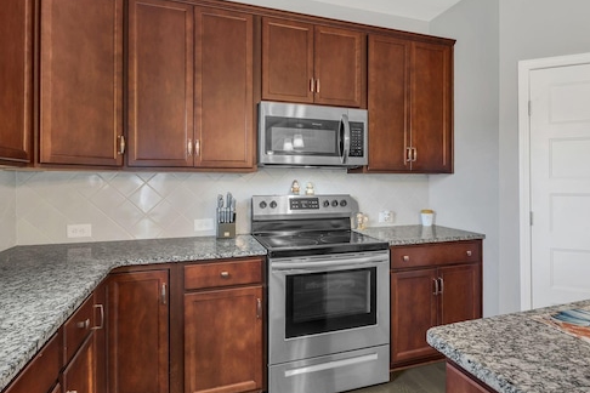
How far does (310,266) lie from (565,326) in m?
1.45

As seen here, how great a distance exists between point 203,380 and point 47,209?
1441 mm

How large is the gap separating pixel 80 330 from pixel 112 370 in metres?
0.63

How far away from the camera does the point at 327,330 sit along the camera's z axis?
238 cm

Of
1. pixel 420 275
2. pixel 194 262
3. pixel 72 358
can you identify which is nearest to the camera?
pixel 72 358

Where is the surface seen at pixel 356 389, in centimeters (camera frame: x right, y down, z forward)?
(41, 125, 247)

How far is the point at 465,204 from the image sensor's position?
2.91m

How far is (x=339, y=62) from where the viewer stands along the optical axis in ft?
8.89

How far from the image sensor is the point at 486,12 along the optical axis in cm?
258

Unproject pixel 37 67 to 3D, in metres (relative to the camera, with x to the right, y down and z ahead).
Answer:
(-1.22, -0.62, 1.88)

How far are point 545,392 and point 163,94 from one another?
2.35 m

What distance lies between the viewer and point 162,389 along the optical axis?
2221 millimetres

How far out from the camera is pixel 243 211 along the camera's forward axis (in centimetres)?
287

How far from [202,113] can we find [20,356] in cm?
171

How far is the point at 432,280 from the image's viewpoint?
8.73 ft

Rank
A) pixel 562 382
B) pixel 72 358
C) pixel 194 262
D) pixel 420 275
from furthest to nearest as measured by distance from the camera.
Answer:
1. pixel 420 275
2. pixel 194 262
3. pixel 72 358
4. pixel 562 382

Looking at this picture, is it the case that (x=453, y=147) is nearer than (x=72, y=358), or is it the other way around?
(x=72, y=358)

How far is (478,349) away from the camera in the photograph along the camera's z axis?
0.92 m

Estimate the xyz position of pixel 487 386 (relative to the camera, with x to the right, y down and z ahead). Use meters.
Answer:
(0.45, 0.45, 0.87)

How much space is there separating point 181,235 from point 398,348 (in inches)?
67.7

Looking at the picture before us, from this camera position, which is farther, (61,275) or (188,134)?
(188,134)

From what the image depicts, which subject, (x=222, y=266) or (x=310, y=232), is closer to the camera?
(x=222, y=266)

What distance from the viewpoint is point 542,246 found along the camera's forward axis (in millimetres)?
2398
